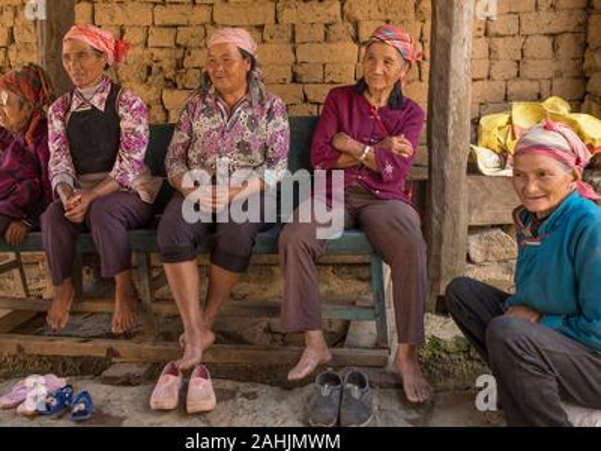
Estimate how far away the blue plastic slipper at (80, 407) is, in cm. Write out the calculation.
Edges: (81, 389), (81, 421)
Real size across the line of sight ~ 14.6 cm
Size in the image = 421 - 389 = 32 px
Focal length ~ 570 px
Distance from the camera = focal length * real size / size in the image = 570 * 14.6 / 32 = 260.1 cm
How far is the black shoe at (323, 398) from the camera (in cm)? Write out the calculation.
Edges: (327, 369), (321, 426)
Real size across the line of sight ~ 25.7 cm
Size in the image = sqrt((327 - 321)**2 + (426 - 369)**2) = 57 px
Distance from the camera = focal length * real size / size in the image = 570 * 25.7 / 57 = 257.0 cm
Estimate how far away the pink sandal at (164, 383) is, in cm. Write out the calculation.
Edges: (171, 361), (163, 410)
Real size across the line of sight ~ 23.4 cm
Size in the image = sqrt((171 - 163)**2 + (410 - 361)**2) = 50 px
Distance from the camera = focal length * real size / size in the image = 570 * 23.4 / 50 = 266.8 cm
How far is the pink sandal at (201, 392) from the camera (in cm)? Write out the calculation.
Edges: (198, 365), (202, 412)
Real size across the line of sight ~ 22.3 cm
Size in the image = sqrt((202 - 198)**2 + (412 - 365)**2) = 47 px
Distance from the camera = focal length * real size / size in the image = 570 * 22.3 / 47 = 270.4 cm
